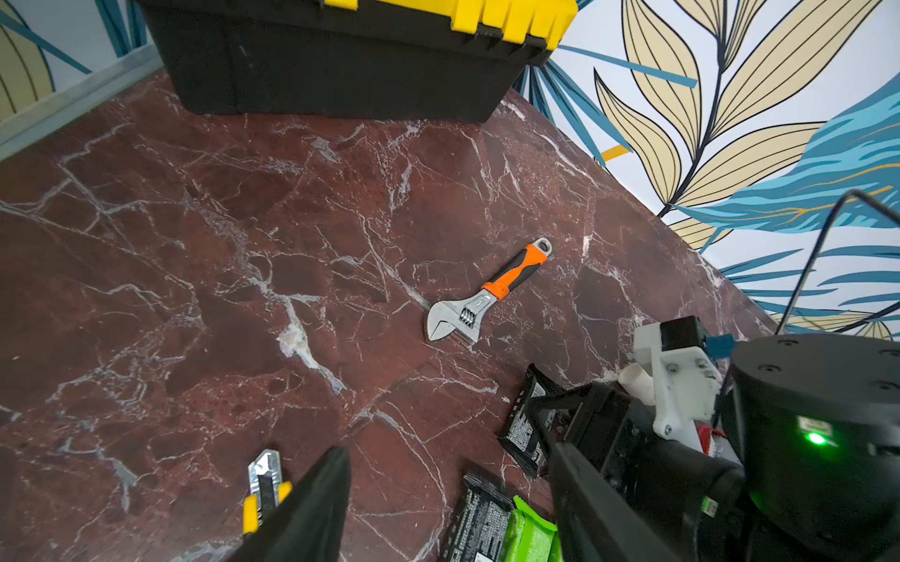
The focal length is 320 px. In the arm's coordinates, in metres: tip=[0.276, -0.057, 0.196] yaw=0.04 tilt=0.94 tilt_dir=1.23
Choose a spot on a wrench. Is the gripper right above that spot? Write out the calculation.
Wrench: at (451, 314)
Spot straight below the gripper: (342, 430)
Error right in the image ≈ 0.089 m
Error up in the image ≈ 0.095 m
Image right, in the arm's axes = (cos(yaw), sin(yaw)) = (cos(0.04), sin(0.04)) = (0.999, 0.040)
Image up, in the arm's axes = (-sin(yaw), cos(yaw)) = (-0.040, 0.999)
Move = error right × image right + error up × image up = 0.089 × (0.999, 0.040) + 0.095 × (-0.040, 0.999) = (0.085, 0.098) m
Target = tip + move = (0.276, -0.057) + (0.085, 0.098) = (0.361, 0.041) m
Distance to move = √(0.085² + 0.098²) = 0.130 m
Lined up (within 0.02 m)? 0.130 ≥ 0.02, so no
